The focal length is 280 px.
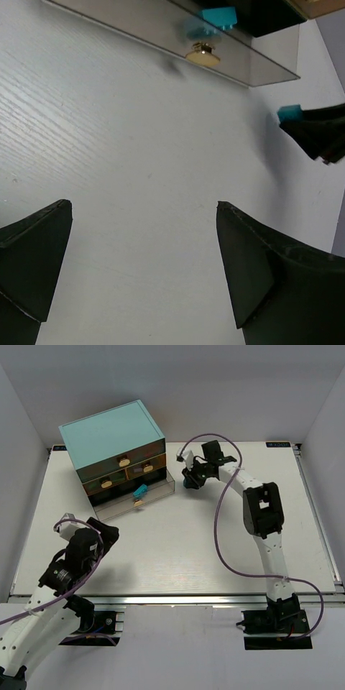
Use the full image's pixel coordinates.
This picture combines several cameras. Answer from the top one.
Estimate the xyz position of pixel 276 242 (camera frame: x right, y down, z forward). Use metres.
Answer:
(0.033, 0.022, 0.091)

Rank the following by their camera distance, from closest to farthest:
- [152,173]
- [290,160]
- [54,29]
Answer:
1. [54,29]
2. [152,173]
3. [290,160]

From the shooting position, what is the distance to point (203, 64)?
319 mm

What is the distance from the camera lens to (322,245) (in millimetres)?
712

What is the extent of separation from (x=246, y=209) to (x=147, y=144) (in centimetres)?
22.8

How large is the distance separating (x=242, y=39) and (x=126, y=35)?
0.709 ft

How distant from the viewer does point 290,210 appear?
22.81 inches

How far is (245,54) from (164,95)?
0.101 meters

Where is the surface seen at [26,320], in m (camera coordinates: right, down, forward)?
(-0.051, 0.052, 0.095)

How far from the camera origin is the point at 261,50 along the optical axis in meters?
0.443

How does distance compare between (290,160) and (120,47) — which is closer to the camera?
(120,47)

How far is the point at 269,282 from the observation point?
0.269ft

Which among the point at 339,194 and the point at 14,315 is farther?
the point at 339,194

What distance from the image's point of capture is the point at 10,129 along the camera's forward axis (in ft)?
0.719

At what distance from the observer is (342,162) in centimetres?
78.4

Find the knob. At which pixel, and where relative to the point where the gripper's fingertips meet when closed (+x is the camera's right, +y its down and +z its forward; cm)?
(203, 55), offset (4.8, -14.2, 15.3)

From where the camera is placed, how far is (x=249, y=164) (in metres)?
0.464

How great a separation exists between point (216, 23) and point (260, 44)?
14.4cm
